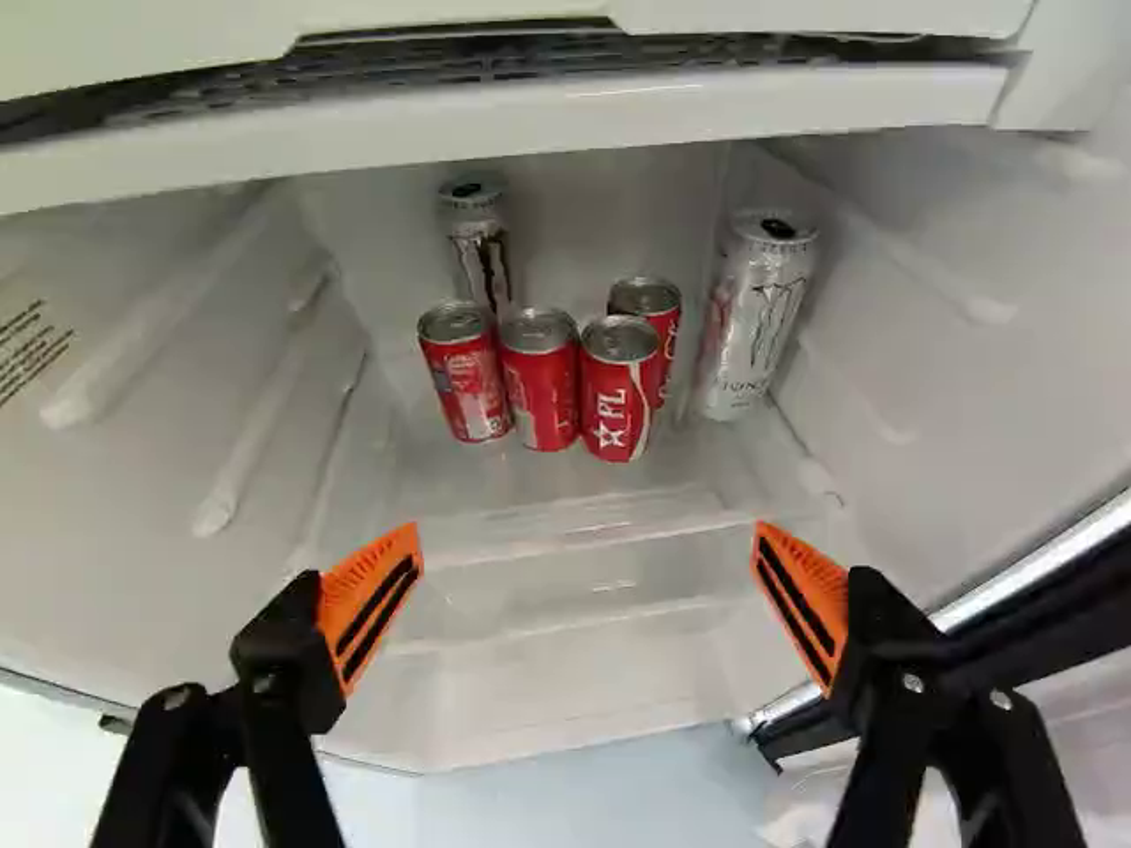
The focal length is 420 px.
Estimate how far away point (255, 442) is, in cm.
26.4
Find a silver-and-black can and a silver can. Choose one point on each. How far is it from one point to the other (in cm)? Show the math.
Silver-and-black can: pixel (476, 249), depth ≈ 33.6 cm
Silver can: pixel (755, 324), depth ≈ 29.6 cm
Difference across the image ≈ 21.8 cm
Depth difference = 33.6 − 29.6 = 4.0 cm
Total distance = √(difference across the image² + depth difference²) = √(21.8² + 4.0²) = 22.2 cm
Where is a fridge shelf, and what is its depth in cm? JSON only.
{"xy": [584, 513], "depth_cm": 51.4}
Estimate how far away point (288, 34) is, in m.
0.10
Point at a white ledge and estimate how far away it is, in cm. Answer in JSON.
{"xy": [532, 128], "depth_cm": 12.5}
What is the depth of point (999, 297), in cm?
18.5
